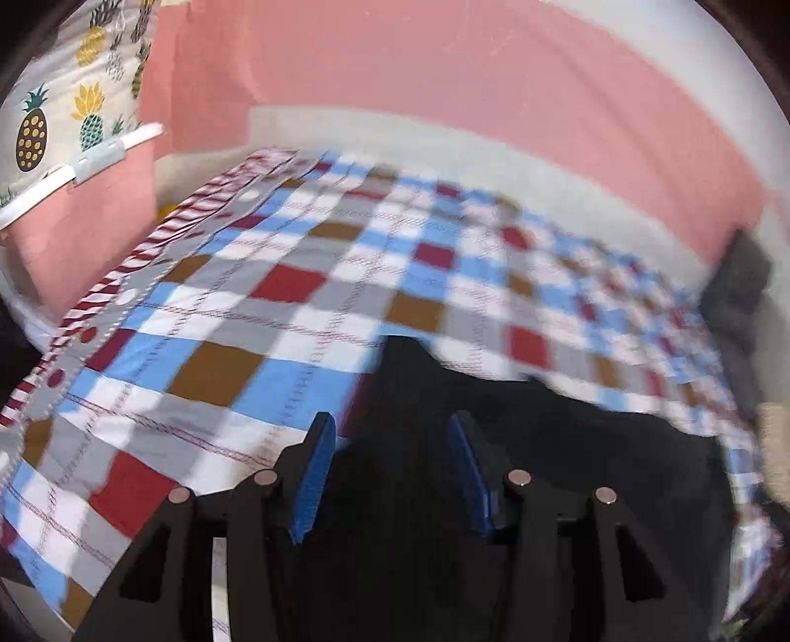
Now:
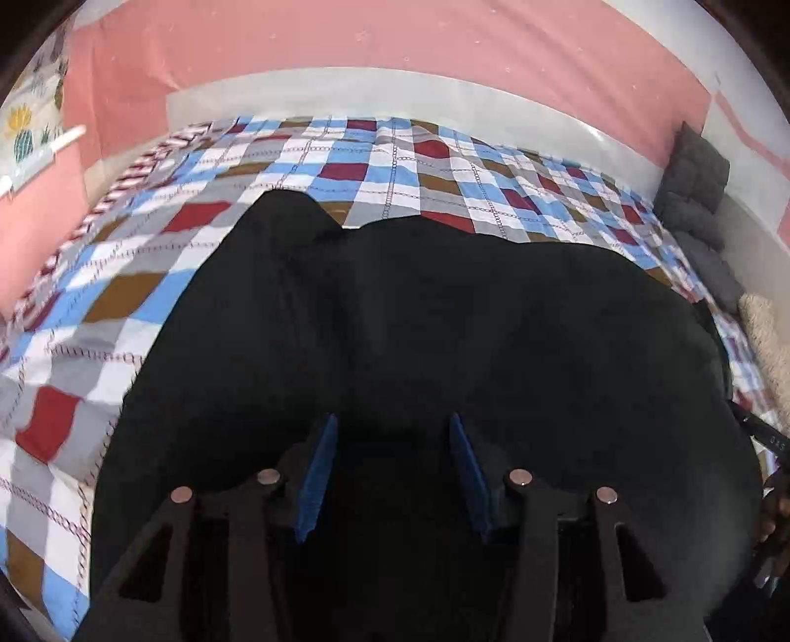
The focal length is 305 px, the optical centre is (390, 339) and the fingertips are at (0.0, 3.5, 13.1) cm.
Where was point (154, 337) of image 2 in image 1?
[264, 438]
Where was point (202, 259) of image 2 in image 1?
[305, 352]
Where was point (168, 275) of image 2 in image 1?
[267, 361]
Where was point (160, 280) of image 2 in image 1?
[258, 365]
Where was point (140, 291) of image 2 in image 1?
[236, 373]
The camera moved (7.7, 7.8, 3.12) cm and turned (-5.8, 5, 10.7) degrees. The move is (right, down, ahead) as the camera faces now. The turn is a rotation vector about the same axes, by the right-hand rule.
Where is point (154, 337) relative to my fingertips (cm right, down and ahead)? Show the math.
Match in image 1: (264, 438)
Lens distortion: too large to triangulate
Estimated depth ~ 18.3 cm
Right of the camera ~ -18.2 cm
Down from the camera ~ -0.1 cm
Offset = (right, down, depth) - fingertips = (-18.2, -0.1, 18.3) - (0.0, 3.5, 13.1) = (-18.2, -3.6, 5.2) cm
Between the fingers? no
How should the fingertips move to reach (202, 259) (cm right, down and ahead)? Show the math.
Match in image 1: (305, 352)
Lens distortion: too large to triangulate
Estimated depth ~ 24.7 cm
Right of the camera ~ -18.2 cm
Down from the camera ~ -7.7 cm
Offset = (right, down, depth) - fingertips = (-18.2, -7.7, 24.7) - (0.0, 3.5, 13.1) = (-18.2, -11.2, 11.6) cm
Between the fingers? no
